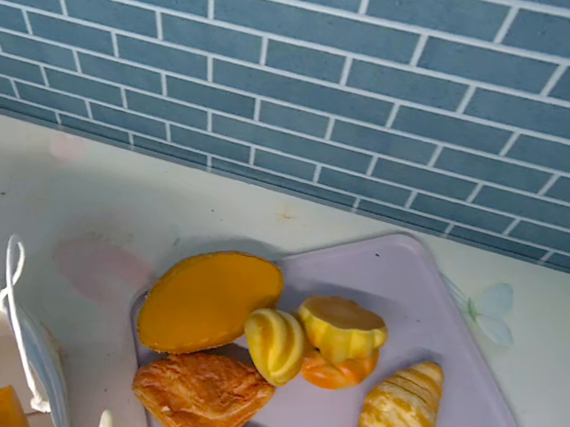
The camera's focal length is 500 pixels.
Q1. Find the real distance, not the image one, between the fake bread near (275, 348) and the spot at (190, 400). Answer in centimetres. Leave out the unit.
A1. 9.9

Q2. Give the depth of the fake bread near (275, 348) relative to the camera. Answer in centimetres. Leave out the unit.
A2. 49.7

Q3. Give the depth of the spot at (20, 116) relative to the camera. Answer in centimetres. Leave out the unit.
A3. 74.0

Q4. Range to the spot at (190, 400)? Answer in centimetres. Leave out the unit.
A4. 49.2

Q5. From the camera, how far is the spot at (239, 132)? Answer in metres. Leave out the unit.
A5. 0.664

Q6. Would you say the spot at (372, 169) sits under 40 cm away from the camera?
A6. No

